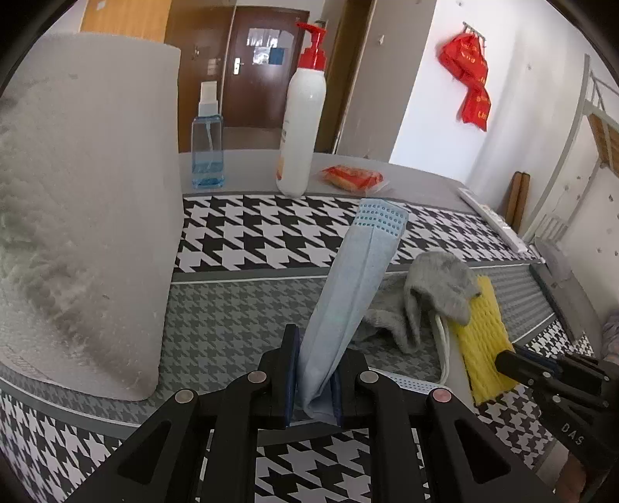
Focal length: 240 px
Between the spot at (362, 142) and the light blue face mask seen at (357, 279), the object deeper in the scene is the spot at (362, 142).
The grey sock seen at (433, 290) is at a depth of 0.138m.
In this photo, of the spot at (361, 315) and the spot at (485, 269), the one closer to the camera is the spot at (361, 315).
Measured from the camera, the closer of the spot at (482, 417) and the spot at (363, 254) is the spot at (363, 254).
Seen from the camera, the spot at (346, 167) lies at a depth of 0.318m.
